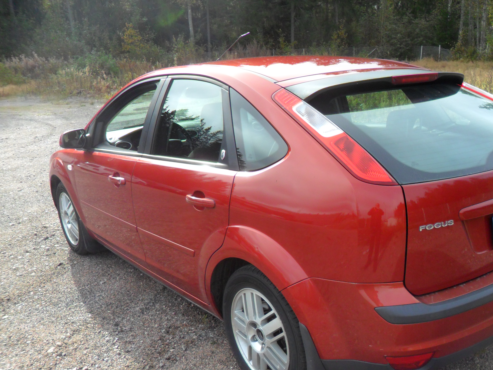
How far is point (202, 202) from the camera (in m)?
2.15
